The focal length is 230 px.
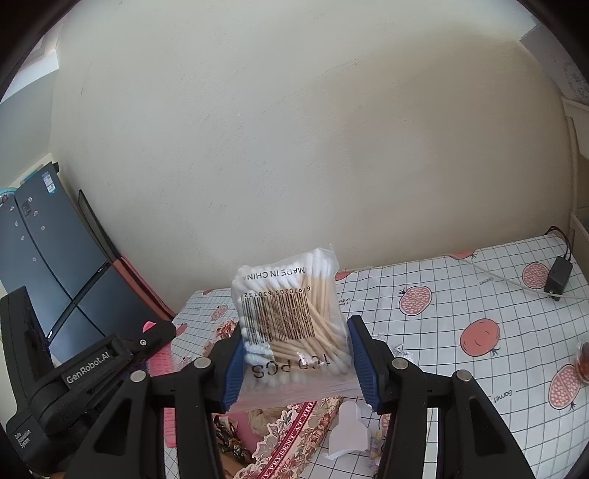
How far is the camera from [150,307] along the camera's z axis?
4.713 ft

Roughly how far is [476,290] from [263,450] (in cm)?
40.1

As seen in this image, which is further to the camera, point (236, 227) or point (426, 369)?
point (236, 227)

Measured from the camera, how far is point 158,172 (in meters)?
0.645

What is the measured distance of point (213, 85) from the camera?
0.392 m

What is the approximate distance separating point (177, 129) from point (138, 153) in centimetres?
26.8

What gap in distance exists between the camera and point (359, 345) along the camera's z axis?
9.1cm

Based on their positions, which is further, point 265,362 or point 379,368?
point 265,362

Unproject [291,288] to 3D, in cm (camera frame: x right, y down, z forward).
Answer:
(-0.3, 1.4, 11.2)

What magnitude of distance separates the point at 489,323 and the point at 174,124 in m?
0.855

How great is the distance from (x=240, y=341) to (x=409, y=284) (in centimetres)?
39.5

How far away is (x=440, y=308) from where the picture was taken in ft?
1.072

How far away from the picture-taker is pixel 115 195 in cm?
86.9

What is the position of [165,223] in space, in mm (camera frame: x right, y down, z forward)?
(-551, -154, 816)

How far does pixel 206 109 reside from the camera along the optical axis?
44.3cm

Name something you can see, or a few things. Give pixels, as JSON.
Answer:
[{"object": "glass", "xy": [581, 361]}, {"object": "white paper scrap", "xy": [403, 353]}]

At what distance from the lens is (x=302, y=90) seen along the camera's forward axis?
1.166ft

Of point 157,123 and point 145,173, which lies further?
point 145,173
